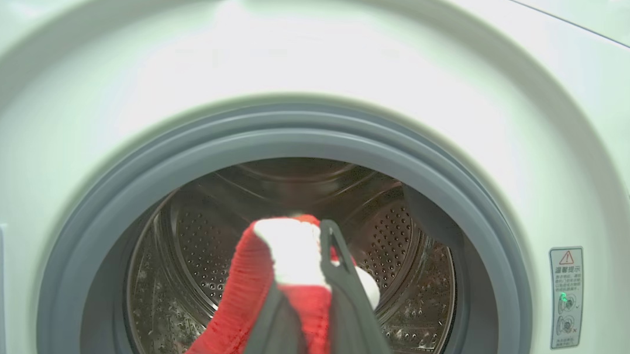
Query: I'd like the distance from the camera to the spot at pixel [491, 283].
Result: ~15.9cm
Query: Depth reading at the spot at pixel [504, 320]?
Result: ~16.2cm
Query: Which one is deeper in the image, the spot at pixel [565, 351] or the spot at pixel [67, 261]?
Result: the spot at pixel [565, 351]
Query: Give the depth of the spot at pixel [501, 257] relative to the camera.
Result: ~15.1cm
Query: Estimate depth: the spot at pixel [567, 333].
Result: ~16.8cm
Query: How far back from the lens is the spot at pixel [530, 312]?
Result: ~16.0cm
